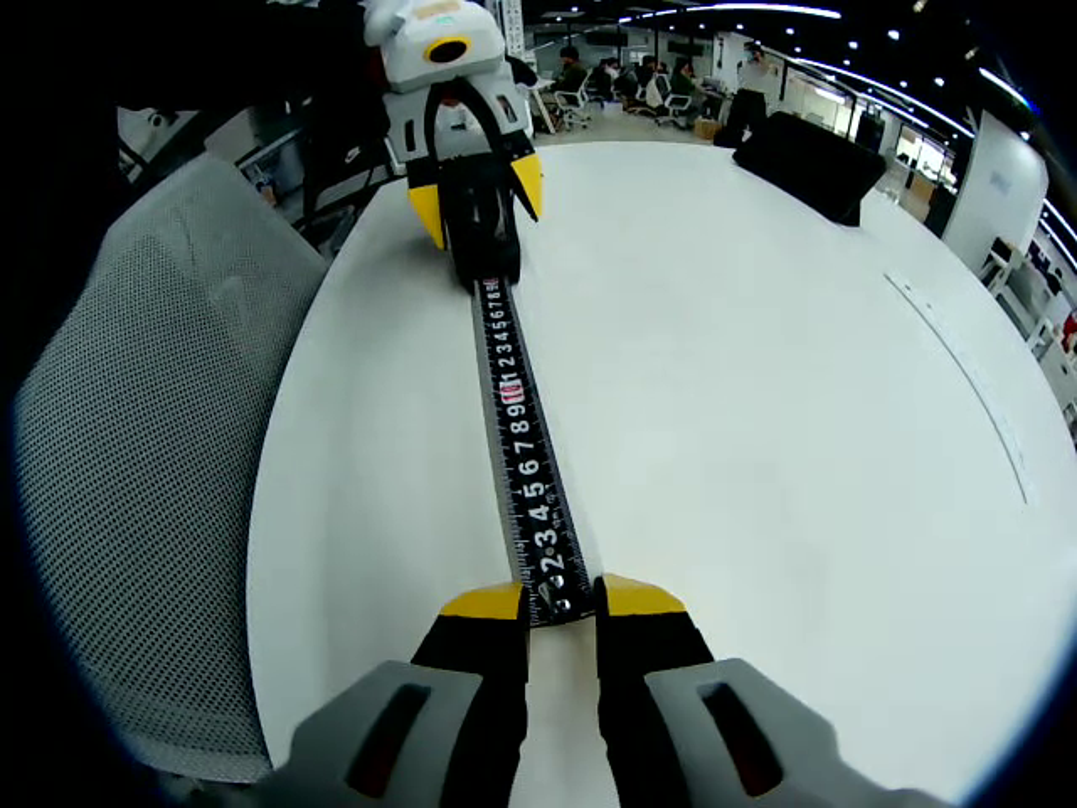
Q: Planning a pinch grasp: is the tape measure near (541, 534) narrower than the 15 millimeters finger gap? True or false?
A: false
